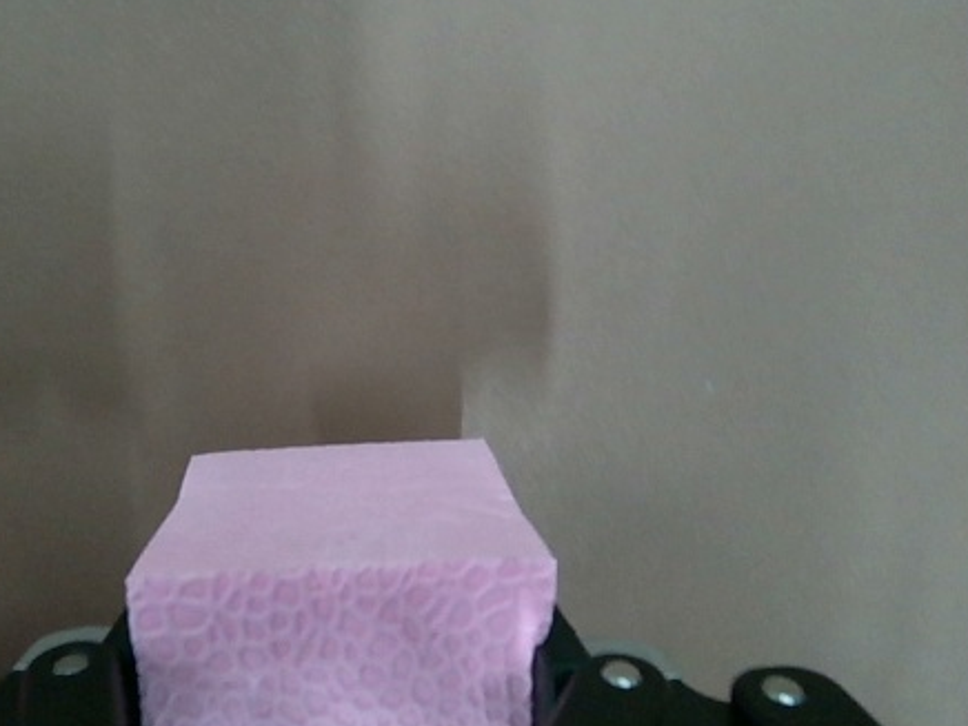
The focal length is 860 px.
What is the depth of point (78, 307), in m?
0.184
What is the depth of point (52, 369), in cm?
18.7
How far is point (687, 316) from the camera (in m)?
0.193
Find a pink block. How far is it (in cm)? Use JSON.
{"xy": [340, 605], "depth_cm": 12.0}
